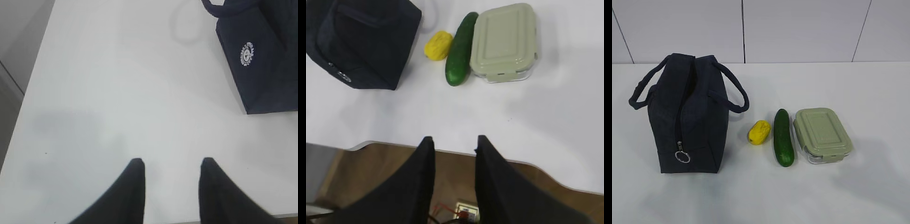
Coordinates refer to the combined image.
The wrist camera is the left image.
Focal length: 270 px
<question>Please say distance from gripper finger tip until the bag at x=278, y=46. Report lengths in cm.</question>
<answer>26 centimetres</answer>
